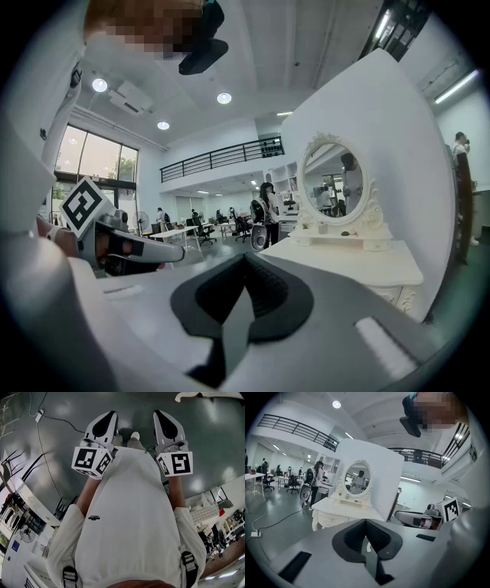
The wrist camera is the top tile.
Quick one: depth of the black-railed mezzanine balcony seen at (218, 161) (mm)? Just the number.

4843

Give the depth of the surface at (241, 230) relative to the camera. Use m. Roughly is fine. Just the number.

3.67

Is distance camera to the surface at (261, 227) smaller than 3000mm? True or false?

true

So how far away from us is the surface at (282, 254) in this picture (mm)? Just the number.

763

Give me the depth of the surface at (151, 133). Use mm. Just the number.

4242

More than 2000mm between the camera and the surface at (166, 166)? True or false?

true

